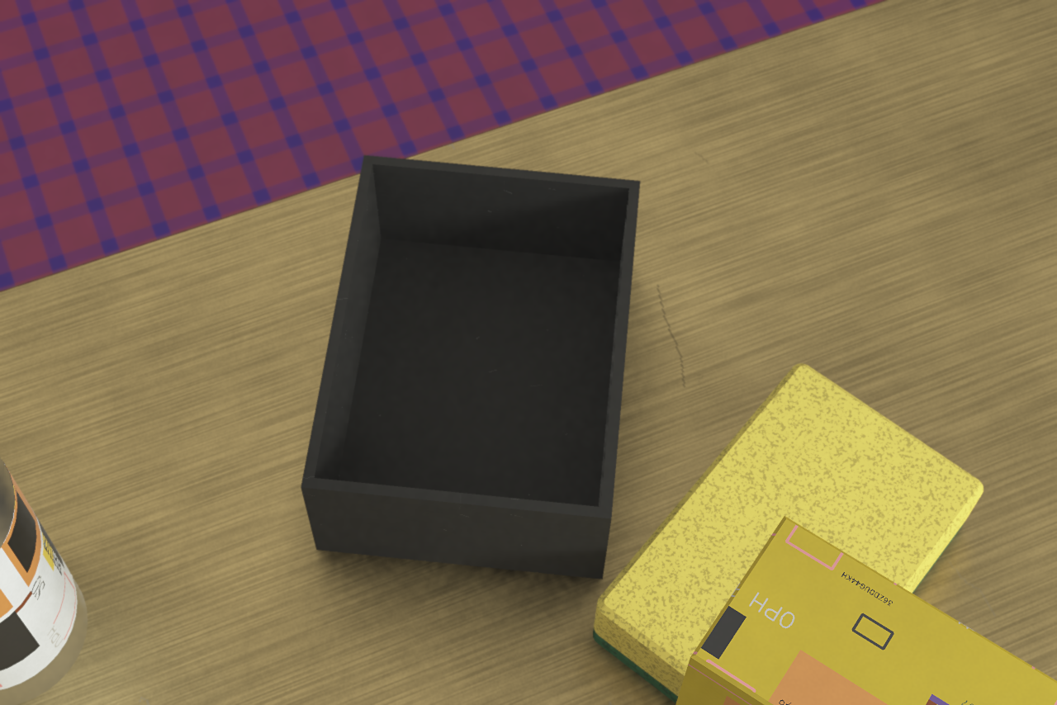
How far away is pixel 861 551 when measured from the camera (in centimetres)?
49.0

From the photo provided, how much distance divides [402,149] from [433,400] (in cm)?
123.0

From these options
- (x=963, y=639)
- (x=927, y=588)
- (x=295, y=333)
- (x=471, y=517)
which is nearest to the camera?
(x=963, y=639)

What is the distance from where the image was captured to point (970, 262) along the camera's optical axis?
22.68 inches

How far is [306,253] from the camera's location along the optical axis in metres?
0.574

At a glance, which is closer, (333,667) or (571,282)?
(333,667)

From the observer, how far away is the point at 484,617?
1.668 feet

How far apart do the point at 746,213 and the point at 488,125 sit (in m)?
1.200

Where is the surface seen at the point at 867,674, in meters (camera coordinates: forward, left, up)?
(0.334, -0.069, -0.066)

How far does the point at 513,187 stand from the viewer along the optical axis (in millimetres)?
539

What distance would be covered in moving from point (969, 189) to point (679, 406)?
14.1 cm

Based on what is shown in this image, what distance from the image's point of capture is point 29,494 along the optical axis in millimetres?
527

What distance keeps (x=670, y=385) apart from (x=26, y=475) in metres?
0.213

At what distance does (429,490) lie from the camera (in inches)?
18.81

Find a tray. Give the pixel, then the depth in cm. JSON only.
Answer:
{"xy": [475, 368], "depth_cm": 54.8}

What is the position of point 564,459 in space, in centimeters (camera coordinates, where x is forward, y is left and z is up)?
(53.2, -1.2, -3.5)

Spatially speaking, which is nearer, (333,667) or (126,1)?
(333,667)

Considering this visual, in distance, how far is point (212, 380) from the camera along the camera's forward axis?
54.8cm
